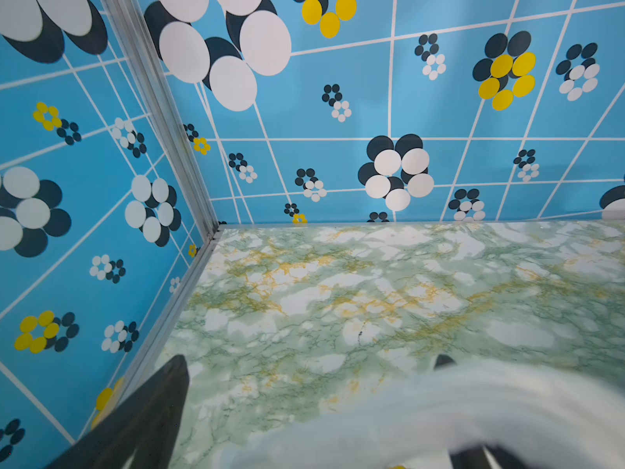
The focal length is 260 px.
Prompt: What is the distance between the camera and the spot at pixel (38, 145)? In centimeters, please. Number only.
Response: 31.7

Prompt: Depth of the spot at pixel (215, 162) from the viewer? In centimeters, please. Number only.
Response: 58.5

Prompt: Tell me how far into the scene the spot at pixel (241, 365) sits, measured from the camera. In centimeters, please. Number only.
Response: 40.3

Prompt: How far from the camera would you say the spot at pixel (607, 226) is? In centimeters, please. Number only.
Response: 52.7

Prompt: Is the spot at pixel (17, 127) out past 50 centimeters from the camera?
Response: no

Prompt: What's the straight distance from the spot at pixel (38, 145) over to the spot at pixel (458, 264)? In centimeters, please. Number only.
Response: 65.8

